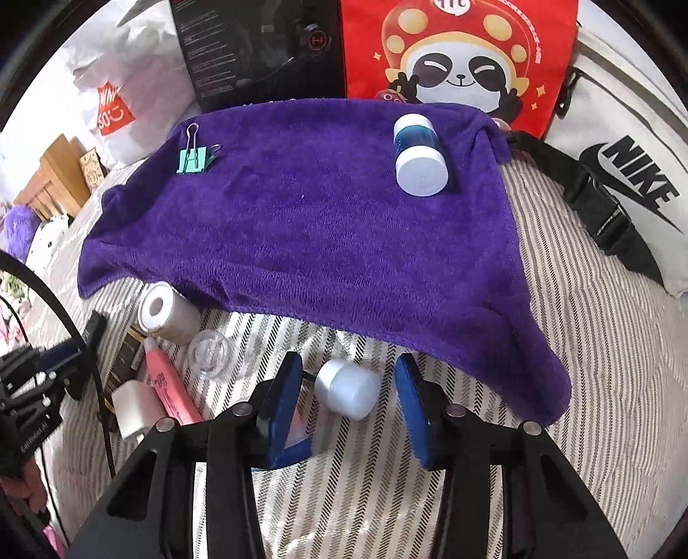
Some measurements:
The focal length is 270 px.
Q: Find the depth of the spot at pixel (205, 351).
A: The depth is 12 cm.
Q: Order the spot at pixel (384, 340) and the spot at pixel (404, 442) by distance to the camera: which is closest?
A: The spot at pixel (404, 442) is closest.
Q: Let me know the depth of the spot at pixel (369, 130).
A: 22 cm.
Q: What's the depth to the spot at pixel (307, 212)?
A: Depth: 18 cm.
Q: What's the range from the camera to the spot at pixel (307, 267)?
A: 15 cm from the camera.
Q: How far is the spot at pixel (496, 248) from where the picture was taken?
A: Roughly 12 cm.
